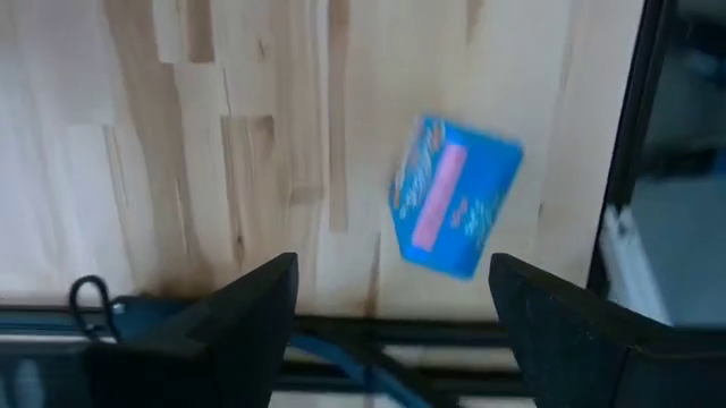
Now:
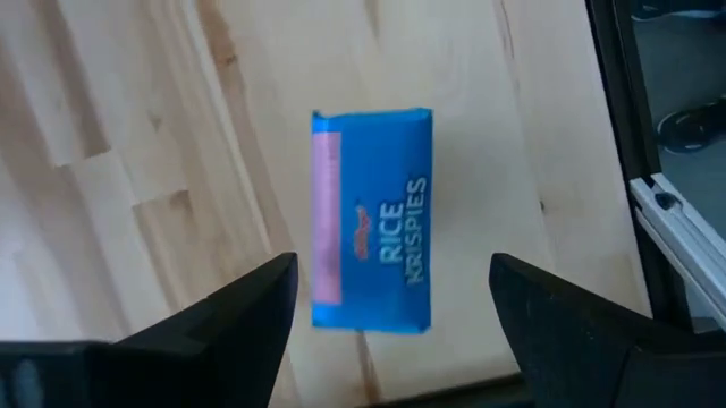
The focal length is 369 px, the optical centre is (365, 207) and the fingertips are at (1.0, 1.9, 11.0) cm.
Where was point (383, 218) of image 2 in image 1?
[475, 208]
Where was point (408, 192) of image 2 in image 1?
[494, 198]
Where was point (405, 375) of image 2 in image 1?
[401, 301]
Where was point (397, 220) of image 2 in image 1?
[481, 211]
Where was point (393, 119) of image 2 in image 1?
[499, 147]
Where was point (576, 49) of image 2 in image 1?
[610, 97]
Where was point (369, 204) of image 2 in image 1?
[469, 197]
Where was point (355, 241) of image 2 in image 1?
[453, 217]
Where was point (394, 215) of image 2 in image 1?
[480, 208]
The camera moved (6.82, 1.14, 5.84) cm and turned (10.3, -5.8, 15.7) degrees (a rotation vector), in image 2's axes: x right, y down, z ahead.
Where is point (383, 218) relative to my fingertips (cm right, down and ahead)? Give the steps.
In image 1: (475, 208)
Lens distortion: small
With the camera's turn undone = (475, 208) rotated by (-10.3, 5.8, -15.7) degrees = (523, 239)
Parallax in x = 523 - 383 = 140 px
Pixels from centre = 523 - 365 = 158 px
Depth = (focal length · move right - pixels from centre · move ahead) / parallax = (369 · 6.82 - 158 · 5.84) / 140 = (2516.58 - 922.72) / 140 = 1593.86 / 140 = 11.4 cm
Right of the camera = (x - centre x) · depth / focal length = (383 - 365) · 11.4 / 369 = 0.6 cm
Down from the camera = (y - centre y) · depth / focal length = (218 - 207) · 11.4 / 369 = 0.3 cm
Offset = (right, down, depth) - fingertips = (0.6, 0.3, 11.4) - (1.0, 1.9, 11.0) = (-0.4, -1.6, 0.4) cm
Would the fingertips close on that exact spot? maybe
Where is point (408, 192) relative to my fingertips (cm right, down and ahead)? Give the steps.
In image 1: (494, 198)
Lens distortion: small
With the camera's turn undone = (494, 198) rotated by (-10.3, 5.8, -15.7) degrees = (539, 223)
Parallax in x = 539 - 408 = 131 px
Pixels from centre = 539 - 365 = 174 px
Depth = (focal length · move right - pixels from centre · move ahead) / parallax = (369 · 6.82 - 174 · 5.84) / 131 = (2516.58 - 1016.16) / 131 = 1500.42 / 131 = 11.5 cm
Right of the camera = (x - centre x) · depth / focal length = (408 - 365) · 11.5 / 369 = 1.3 cm
Down from the camera = (y - centre y) · depth / focal length = (192 - 207) · 11.5 / 369 = -0.5 cm
Offset = (right, down, depth) - fingertips = (1.3, -0.5, 11.5) - (1.0, 1.9, 11.0) = (0.3, -2.4, 0.5) cm
Would the fingertips close on that exact spot? no
